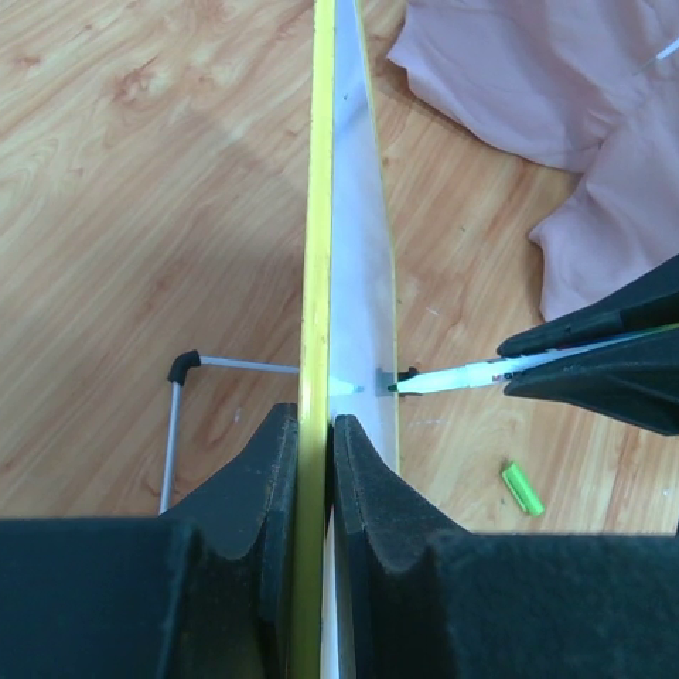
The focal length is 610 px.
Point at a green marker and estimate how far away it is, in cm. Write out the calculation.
Position in the image: (521, 488)
Opposite edges: (506, 465), (538, 515)
Span in pixels = √((538 − 506)² + (515 − 465)²) = 59 px
Real span ≈ 4.2 cm
Depth = focal length × real span ÷ span in pixels = 610 × 4.2 ÷ 59 = 43.4 cm
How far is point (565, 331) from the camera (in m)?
0.237
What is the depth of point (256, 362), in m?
0.409
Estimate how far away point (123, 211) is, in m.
0.411
